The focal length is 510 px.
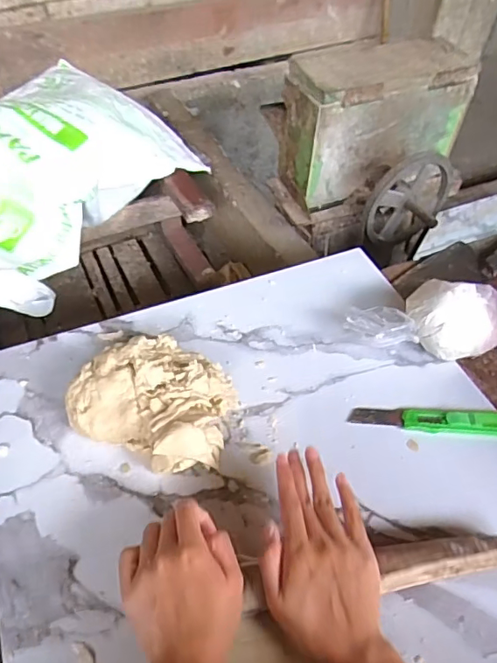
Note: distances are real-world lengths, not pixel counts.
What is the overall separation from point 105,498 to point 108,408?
81mm

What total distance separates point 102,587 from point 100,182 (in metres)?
0.77

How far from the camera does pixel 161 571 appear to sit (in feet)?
1.20

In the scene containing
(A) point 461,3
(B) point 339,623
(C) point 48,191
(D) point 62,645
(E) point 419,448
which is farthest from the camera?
(A) point 461,3

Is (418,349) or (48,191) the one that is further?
(48,191)

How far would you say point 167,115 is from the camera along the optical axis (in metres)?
1.36

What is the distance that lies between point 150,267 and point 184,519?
0.91 m

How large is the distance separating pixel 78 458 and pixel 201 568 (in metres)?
0.19

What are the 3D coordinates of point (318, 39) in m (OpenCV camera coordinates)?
(0.233, -0.976, 1.722)

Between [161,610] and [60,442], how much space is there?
21.1 centimetres

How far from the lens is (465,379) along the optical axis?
563 millimetres

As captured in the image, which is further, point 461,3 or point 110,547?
point 461,3

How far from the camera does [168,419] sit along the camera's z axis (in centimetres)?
46.0

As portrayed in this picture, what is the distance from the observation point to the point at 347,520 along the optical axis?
40.5 centimetres

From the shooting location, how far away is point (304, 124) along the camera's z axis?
36.58 inches

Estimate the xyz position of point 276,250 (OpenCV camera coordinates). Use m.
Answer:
(0.055, -0.161, 1.021)

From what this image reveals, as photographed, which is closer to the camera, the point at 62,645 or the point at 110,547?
the point at 62,645

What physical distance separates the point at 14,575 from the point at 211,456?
0.618ft

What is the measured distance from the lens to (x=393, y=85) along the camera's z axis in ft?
2.95

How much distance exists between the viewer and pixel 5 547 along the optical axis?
1.451ft

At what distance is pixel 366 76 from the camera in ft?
2.94

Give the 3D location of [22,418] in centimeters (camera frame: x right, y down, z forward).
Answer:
(-23.0, 8.9, 52.4)

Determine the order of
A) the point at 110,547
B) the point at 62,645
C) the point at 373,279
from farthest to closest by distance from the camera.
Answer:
the point at 373,279 > the point at 110,547 > the point at 62,645
